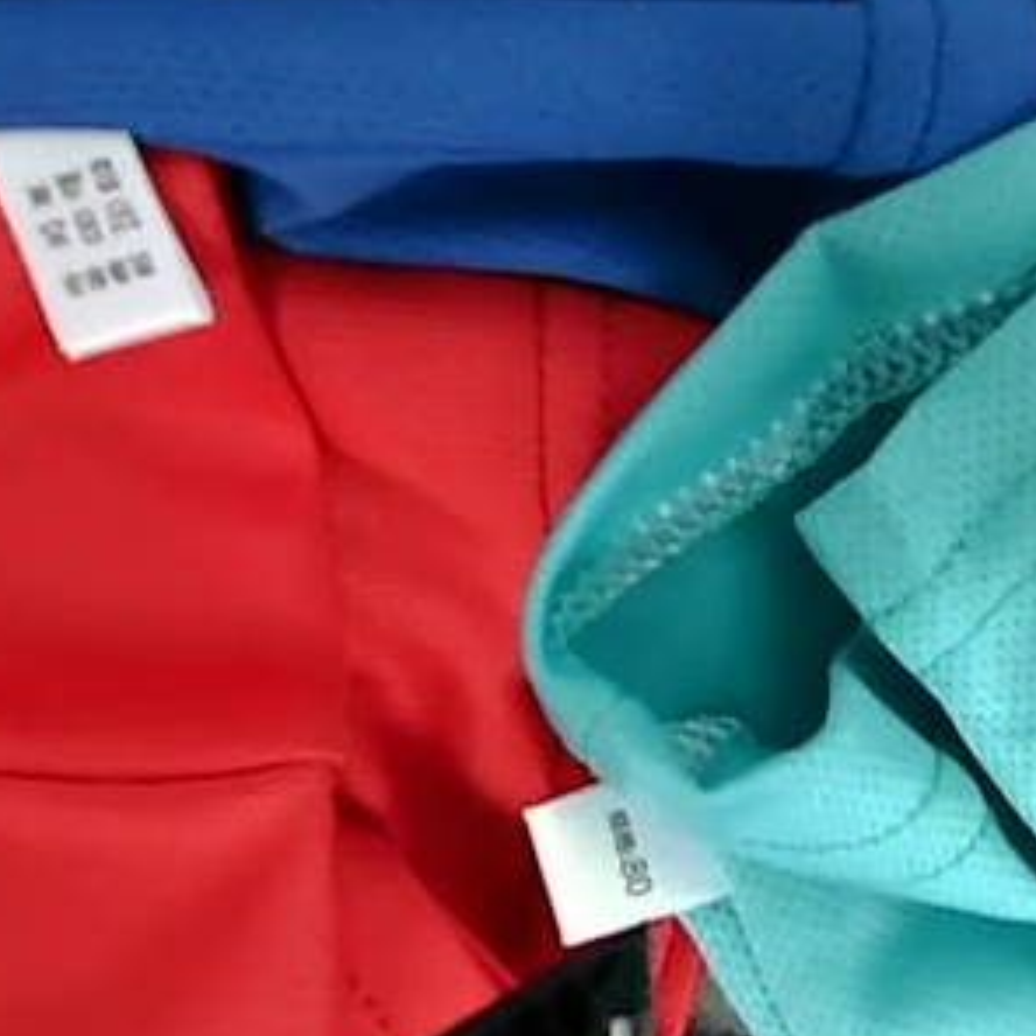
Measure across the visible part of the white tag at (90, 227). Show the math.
Real span: about 1.2 cm
Edge pixels: (23, 256), (156, 200)
Apparent span = sqrt((156 - 23)^2 + (256 - 200)^2) = 144 px
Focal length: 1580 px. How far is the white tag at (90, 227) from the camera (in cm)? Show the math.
Depth = focal length * real span / apparent span = 1580 * 1.2 / 144 = 13.2 cm
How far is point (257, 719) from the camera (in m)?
0.140
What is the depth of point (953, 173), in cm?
12.8
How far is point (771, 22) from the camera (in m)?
0.122
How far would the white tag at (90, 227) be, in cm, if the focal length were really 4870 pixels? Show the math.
Depth = focal length * real span / apparent span = 4870 * 1.2 / 144 = 40.6 cm
